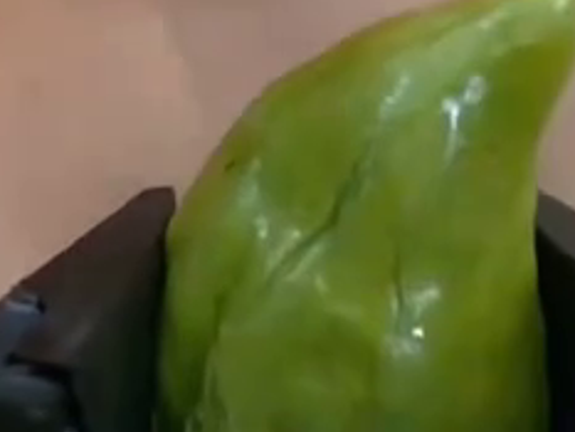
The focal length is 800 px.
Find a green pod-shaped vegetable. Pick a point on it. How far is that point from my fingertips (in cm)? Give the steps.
Where the fingertips would meet: at (332, 243), depth ~ 10.9 cm
Green pod-shaped vegetable: at (351, 373), depth ~ 7.5 cm
Forward = object depth - fingertip depth = 7.5 - 10.9 = -3.4 cm
Right of the fingertips ~ -0.1 cm
Down from the fingertips ~ 0.7 cm
Total distance = sqrt(forward**2 + right**2 + down**2) = sqrt((-3.4)**2 + (-0.1)**2 + 0.7**2) = 3.5 cm
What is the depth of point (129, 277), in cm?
7.7
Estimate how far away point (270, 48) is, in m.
0.15
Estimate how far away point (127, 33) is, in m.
0.16
